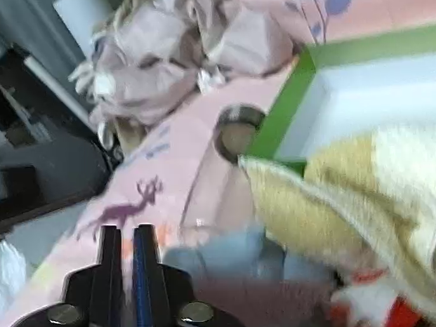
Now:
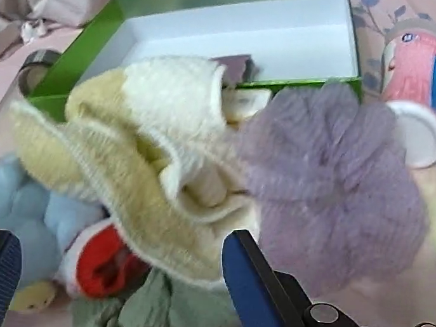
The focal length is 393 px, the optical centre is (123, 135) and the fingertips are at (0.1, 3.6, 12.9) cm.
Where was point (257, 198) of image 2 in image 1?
out of view
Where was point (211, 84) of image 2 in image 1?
out of view
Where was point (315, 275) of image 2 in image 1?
out of view
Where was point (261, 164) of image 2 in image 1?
out of view
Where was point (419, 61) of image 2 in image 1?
out of view
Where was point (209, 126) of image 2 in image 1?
out of view
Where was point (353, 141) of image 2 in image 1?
out of view
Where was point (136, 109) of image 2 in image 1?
[386, 180]
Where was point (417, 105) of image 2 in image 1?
out of view
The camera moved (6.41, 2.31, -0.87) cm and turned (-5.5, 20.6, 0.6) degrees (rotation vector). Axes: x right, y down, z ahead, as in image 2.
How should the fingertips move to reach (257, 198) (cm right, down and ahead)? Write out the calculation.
Match in image 1: out of view, so can't triangulate
Depth by eye ≈ 20.2 cm
Right of the camera ≈ 7.3 cm
Down from the camera ≈ 3.4 cm
From the fingertips = (right, down, depth) - fingertips = (7.3, 3.4, 20.2) - (0.1, 3.6, 12.9) = (7.2, -0.2, 7.3) cm
Between the fingers? no
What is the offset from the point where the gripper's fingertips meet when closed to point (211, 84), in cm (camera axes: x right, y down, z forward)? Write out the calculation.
Match in image 1: out of view, so can't triangulate
Depth by eye ≈ 20.2 cm
Right of the camera = (x - centre x) * depth / focal length = (211 - 123) * 20.2 / 393 = 4.5 cm
Down from the camera = (y - centre y) * depth / focal length = (84 - 135) * 20.2 / 393 = -2.6 cm
From the fingertips = (right, down, depth) - fingertips = (4.5, -2.6, 20.2) - (0.1, 3.6, 12.9) = (4.4, -6.2, 7.3) cm
Between the fingers? no
